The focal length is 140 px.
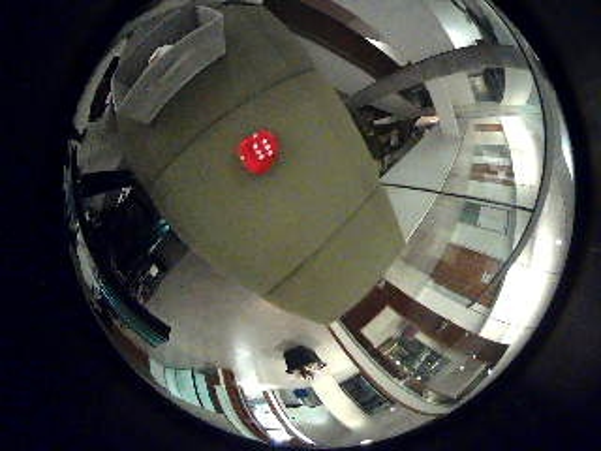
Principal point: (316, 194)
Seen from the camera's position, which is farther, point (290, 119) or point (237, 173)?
point (290, 119)

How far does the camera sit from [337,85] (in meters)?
4.246

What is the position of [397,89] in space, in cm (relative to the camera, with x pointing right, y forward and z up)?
(263.6, 364.4, 338.2)

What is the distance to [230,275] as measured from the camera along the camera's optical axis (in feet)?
1.295

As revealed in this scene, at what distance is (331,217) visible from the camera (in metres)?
0.538

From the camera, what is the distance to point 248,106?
0.360m

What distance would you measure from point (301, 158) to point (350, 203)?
272 mm

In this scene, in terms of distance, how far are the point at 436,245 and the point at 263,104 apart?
2.513m

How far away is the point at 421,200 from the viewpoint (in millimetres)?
2204

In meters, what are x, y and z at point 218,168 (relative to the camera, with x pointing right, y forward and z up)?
(-0.287, 0.351, 0.065)

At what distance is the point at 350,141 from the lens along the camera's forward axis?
1.761 ft

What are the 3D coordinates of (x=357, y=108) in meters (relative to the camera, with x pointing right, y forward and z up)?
(1.551, 4.940, 3.241)

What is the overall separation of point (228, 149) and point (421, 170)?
3.796m

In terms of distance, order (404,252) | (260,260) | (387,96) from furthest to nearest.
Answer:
(387,96) > (404,252) > (260,260)

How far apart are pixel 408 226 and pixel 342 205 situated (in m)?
2.012

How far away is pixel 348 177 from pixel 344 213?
0.145 metres

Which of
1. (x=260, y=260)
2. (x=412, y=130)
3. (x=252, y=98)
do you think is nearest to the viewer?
(x=252, y=98)

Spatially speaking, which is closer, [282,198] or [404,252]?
[282,198]

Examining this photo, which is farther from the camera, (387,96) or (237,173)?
(387,96)

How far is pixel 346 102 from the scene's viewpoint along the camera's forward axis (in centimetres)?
510.5

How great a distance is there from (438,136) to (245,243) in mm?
5851

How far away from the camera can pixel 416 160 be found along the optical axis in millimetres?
3412

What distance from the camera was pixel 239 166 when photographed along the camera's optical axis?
37.7 cm
